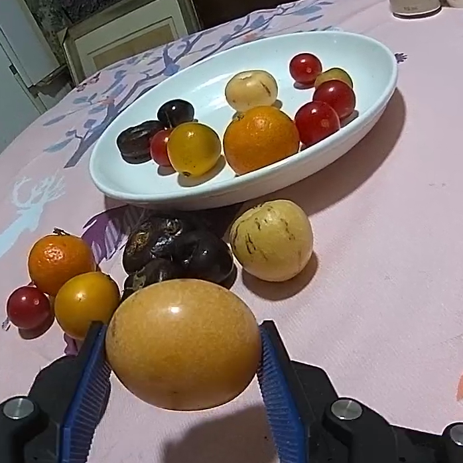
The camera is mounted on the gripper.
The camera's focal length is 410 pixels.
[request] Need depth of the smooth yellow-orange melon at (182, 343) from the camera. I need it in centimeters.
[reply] 10.1 cm.
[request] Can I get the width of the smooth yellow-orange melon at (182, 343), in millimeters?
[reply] 43 mm.
